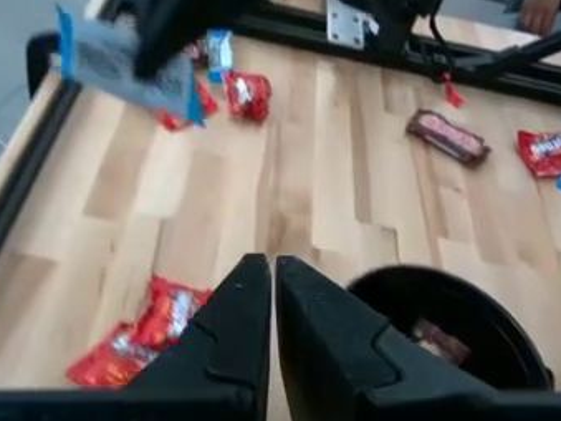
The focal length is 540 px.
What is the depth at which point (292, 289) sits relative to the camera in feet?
0.295

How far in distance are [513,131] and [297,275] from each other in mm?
699

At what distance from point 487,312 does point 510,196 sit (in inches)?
11.41

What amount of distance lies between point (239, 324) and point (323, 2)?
2.668 feet

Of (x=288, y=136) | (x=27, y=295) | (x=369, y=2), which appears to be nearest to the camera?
(x=369, y=2)

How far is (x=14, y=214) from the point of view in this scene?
0.458 metres

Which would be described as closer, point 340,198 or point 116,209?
point 116,209

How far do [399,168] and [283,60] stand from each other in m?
0.214

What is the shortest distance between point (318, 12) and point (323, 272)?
0.451 m

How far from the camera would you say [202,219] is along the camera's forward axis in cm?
51.2

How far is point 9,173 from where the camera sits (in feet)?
1.557

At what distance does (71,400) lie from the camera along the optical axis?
0.113 ft

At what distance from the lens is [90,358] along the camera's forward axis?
0.396 meters

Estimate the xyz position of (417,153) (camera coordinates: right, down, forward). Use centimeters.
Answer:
(15.9, -6.8, 64.9)

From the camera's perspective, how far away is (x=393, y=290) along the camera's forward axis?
1.295ft

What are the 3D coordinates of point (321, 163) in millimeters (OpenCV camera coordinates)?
(44, -53, 599)

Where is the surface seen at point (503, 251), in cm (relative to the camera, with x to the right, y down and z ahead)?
(22.9, 4.1, 58.2)

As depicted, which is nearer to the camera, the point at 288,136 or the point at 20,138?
the point at 20,138

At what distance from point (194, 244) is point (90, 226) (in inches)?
3.82

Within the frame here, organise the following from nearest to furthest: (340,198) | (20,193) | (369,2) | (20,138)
(369,2)
(20,193)
(20,138)
(340,198)

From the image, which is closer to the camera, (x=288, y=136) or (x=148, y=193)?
(x=148, y=193)

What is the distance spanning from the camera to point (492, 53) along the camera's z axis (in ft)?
2.624

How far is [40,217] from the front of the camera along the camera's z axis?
0.468m
